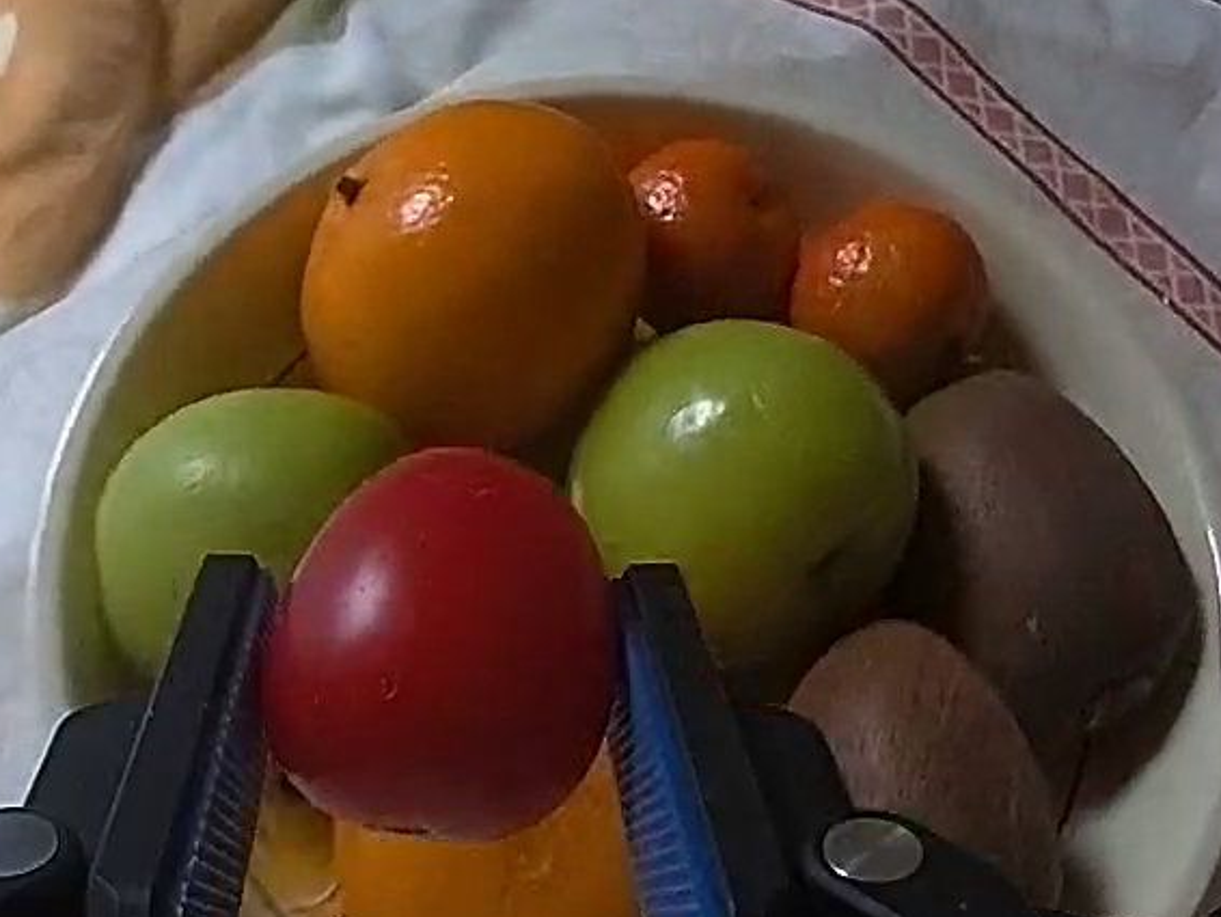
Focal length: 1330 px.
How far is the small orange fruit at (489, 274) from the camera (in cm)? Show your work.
Real span ≈ 5.3 cm
Endpoints: (306, 257), (639, 288)
Span in pixels = √((639 − 306)² + (288 − 257)²) = 334 px
Depth = focal length × real span ÷ span in pixels = 1330 × 5.3 ÷ 334 = 21.1 cm
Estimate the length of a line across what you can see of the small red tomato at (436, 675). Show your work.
Real span ≈ 3.3 cm
Endpoints: (417, 831), (465, 450)
Span in pixels = √((465 − 417)² + (831 − 450)²) = 384 px
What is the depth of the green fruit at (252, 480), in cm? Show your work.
Real span ≈ 4.7 cm
Endpoints: (99, 590), (359, 404)
Span in pixels = √((359 − 99)² + (590 − 404)²) = 320 px
Depth = focal length × real span ÷ span in pixels = 1330 × 4.7 ÷ 320 = 19.5 cm
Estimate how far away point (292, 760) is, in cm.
10.4
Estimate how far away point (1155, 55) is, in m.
0.296
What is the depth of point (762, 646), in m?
0.184
